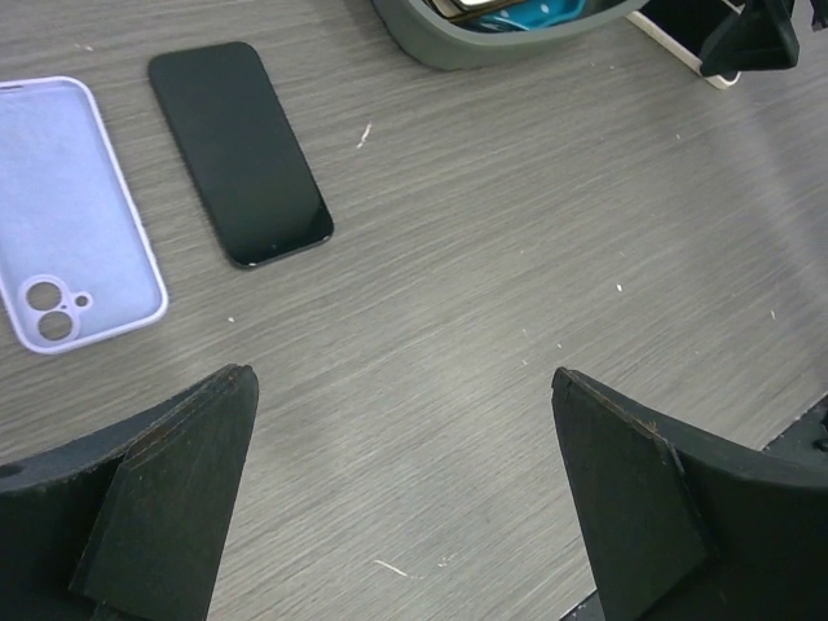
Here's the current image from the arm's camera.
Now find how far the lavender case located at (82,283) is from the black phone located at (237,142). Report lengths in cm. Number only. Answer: 12
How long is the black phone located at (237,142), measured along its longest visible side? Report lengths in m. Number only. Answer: 0.14
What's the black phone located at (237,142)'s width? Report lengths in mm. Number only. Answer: 71
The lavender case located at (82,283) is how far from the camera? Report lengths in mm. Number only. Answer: 284
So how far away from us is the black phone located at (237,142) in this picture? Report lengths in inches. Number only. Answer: 13
